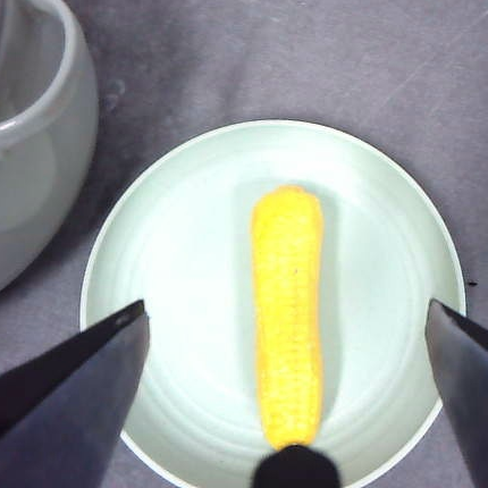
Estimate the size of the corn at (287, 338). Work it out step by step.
Actual size ≈ 13.0 cm
Edge pixels: (287, 186), (287, 445)
Size in pixels = 445 - 186 = 259 px
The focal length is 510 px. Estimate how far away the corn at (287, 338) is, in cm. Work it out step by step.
Depth = focal length · actual size / size in pixels = 510 · 13.0 / 259 = 25.6 cm
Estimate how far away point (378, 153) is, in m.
0.291
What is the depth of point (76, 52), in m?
0.206
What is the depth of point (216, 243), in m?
0.304
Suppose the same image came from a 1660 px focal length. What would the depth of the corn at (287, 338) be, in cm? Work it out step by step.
Depth = focal length · actual size / size in pixels = 1660 · 13.0 / 259 = 83.3 cm
